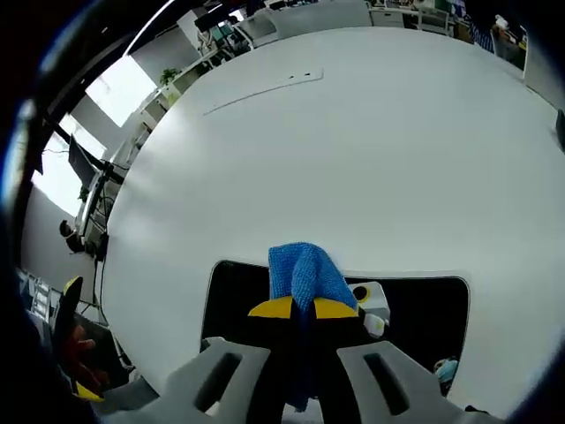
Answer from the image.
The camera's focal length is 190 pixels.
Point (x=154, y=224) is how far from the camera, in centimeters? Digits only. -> 23.6
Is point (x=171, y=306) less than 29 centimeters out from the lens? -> Yes.
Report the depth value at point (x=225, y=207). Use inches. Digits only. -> 7.7
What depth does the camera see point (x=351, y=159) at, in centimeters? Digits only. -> 17.0
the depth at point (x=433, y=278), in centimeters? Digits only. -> 10.2
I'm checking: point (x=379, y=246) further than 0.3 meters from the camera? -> No.
